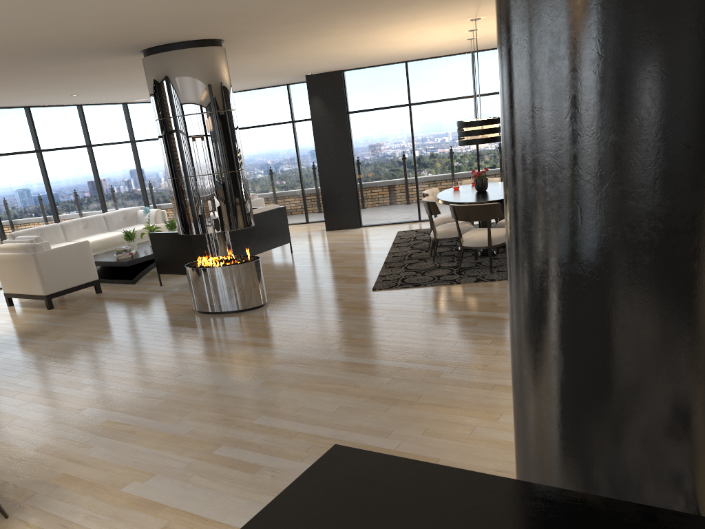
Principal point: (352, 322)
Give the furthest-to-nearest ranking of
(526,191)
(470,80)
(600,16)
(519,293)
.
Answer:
(470,80) > (519,293) > (526,191) > (600,16)

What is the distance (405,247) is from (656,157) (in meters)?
7.13

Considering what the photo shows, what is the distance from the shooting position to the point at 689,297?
6.34ft

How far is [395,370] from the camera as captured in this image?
455 centimetres

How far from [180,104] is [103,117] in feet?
20.1

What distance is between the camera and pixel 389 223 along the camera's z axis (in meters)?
11.2

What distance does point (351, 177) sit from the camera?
1099 centimetres

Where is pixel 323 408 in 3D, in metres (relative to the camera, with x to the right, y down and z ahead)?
(-0.20, 0.57, 4.08)

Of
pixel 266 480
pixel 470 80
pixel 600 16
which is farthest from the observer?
pixel 470 80

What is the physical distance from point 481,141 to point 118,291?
5264mm

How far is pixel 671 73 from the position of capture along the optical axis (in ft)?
5.63

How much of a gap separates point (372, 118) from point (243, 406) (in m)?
7.77

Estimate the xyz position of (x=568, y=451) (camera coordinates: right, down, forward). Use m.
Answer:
(0.76, 0.45, 2.13)

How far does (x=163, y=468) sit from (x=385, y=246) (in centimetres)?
622

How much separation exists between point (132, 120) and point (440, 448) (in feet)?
34.7

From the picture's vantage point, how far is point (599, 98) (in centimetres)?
175

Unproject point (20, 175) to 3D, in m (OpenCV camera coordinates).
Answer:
(-5.42, -2.41, 9.92)

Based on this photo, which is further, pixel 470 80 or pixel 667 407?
pixel 470 80

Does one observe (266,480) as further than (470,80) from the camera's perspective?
No

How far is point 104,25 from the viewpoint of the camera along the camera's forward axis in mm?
4689

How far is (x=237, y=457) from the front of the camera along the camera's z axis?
3.58m

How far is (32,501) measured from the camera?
3382mm

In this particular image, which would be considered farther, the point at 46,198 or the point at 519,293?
the point at 46,198
